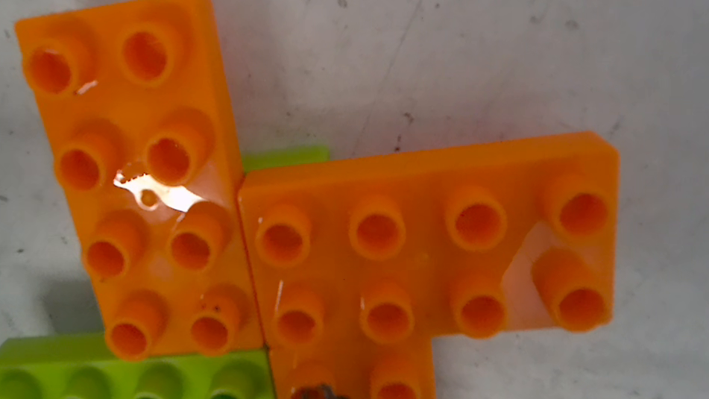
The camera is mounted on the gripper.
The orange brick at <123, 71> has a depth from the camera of 3.2 inches.
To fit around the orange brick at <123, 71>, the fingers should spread 1.2 inches.
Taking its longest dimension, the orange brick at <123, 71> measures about 2.4 inches.
